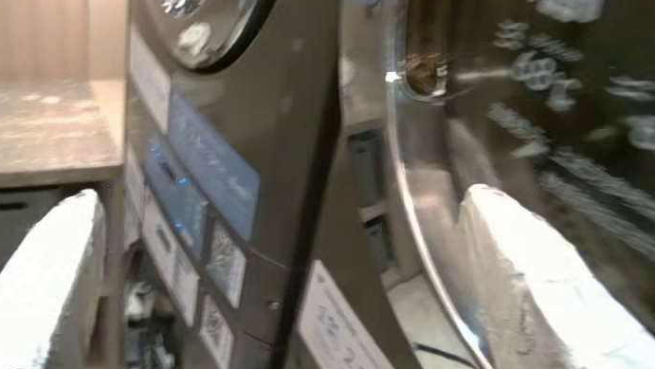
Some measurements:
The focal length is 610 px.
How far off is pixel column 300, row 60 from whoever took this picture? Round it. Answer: Approx. 62 cm.
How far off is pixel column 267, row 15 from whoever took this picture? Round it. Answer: Approx. 66 cm.
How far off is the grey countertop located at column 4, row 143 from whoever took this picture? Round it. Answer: Approx. 133 cm.
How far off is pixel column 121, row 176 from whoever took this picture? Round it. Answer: Approx. 135 cm.
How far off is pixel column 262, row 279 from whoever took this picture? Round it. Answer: Approx. 75 cm.
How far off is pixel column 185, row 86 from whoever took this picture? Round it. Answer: Approx. 85 cm.
